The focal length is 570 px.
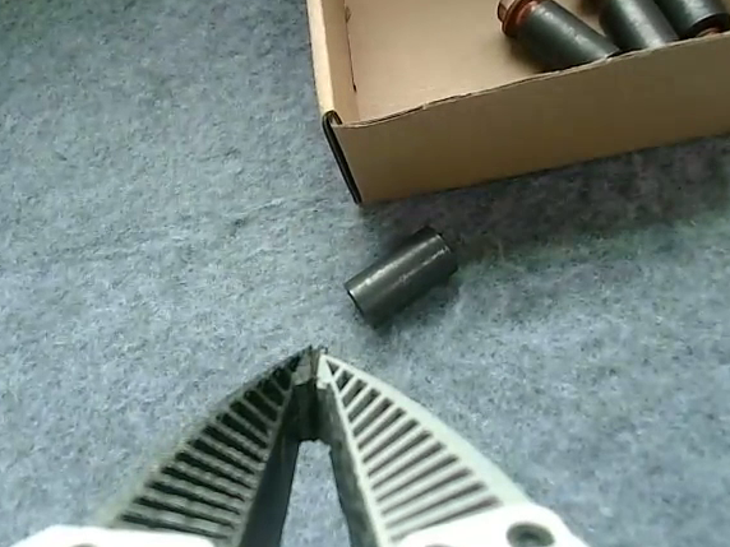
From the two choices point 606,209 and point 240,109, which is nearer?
point 606,209

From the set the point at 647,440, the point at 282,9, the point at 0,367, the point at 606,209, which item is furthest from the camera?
the point at 282,9

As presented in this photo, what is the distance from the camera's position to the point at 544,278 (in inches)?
7.32

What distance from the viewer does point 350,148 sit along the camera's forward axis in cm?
17.6

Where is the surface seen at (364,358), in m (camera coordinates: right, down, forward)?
(0.000, 0.028, 0.188)

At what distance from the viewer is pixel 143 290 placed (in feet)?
0.714

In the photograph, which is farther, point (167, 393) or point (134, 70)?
point (134, 70)

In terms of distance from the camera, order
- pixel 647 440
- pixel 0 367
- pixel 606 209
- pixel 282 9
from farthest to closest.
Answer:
pixel 282 9, pixel 0 367, pixel 606 209, pixel 647 440

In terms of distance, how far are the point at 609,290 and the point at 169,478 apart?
14.2cm

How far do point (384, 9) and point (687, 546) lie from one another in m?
0.218

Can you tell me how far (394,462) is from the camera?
9.6cm

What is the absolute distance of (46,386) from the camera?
8.25 inches

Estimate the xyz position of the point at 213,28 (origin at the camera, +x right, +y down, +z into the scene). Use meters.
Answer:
(-0.071, -0.114, 0.269)

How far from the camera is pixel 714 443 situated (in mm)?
157

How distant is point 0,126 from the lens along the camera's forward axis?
0.274m

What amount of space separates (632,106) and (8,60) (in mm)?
296

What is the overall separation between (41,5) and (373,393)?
0.310 m

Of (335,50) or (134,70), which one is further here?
(134,70)

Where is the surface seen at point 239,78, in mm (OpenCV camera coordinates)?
(-55, -85, 252)

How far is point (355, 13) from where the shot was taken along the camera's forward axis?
0.814 ft

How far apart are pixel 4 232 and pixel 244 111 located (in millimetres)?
116

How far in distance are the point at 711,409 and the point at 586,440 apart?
0.112 ft

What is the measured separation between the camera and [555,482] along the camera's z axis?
161mm
